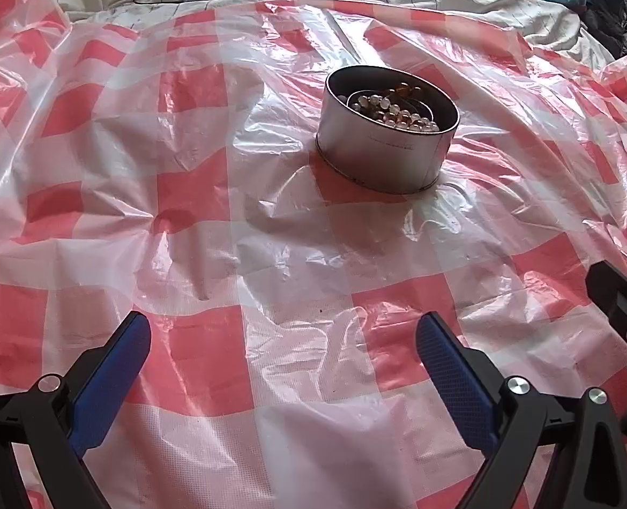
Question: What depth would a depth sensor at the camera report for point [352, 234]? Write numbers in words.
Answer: Nineteen centimetres

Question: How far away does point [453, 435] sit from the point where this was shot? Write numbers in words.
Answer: Thirteen centimetres

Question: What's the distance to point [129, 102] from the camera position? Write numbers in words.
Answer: Twenty-two centimetres

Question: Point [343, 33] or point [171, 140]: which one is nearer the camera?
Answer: Point [171, 140]

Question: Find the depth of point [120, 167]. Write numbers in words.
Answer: Twenty centimetres

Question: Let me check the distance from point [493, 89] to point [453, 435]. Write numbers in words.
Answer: Thirty-six centimetres

